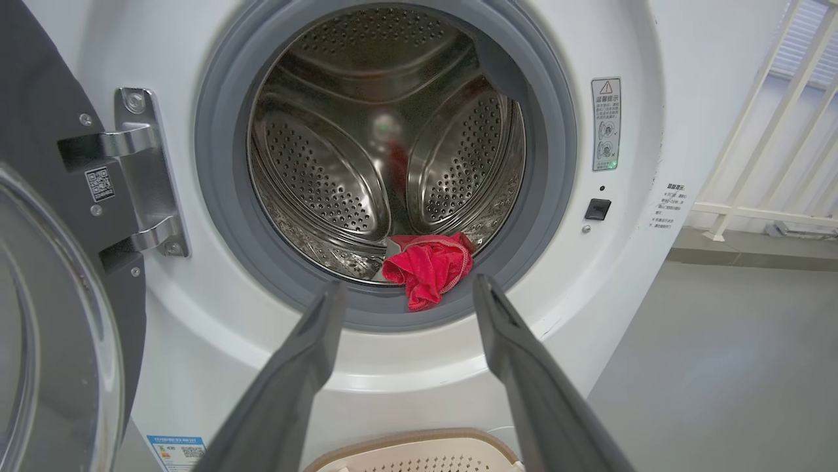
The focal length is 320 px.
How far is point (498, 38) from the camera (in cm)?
22.7
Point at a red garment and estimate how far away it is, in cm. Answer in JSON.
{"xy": [432, 263], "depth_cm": 34.2}
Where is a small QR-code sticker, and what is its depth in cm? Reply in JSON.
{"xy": [97, 176], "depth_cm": 19.4}
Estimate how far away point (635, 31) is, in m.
0.229
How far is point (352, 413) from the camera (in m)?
0.381
